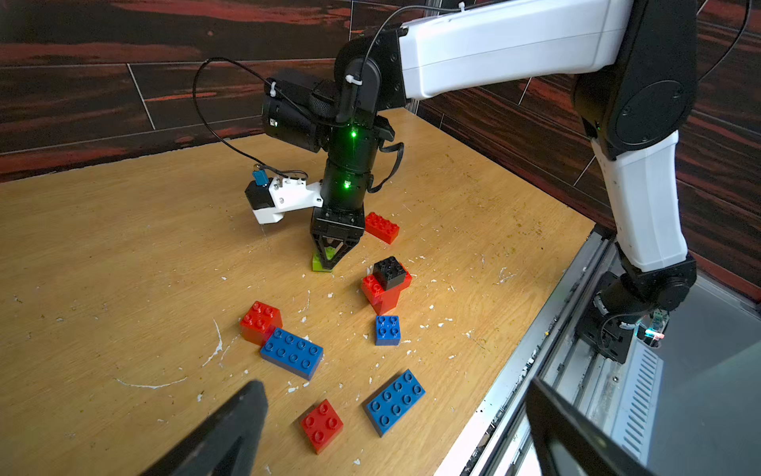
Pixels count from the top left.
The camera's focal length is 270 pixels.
From the fingertips, the distance to the red oblong brick at column 382, row 226 comes to 0.392 metres.
Measured sideways from the fingers, the position of the blue oblong brick at column 291, row 352 is 0.113 metres left.
For the fingertips to be even with the black square brick at column 389, row 272, the arm must advance 0.221 metres.
Distance from the claw tips to the small blue square brick at column 387, row 330 is estimated at 0.260 metres.
Lining my fingers up with the red square brick at column 260, row 320 takes a sideways move of 0.147 metres left.
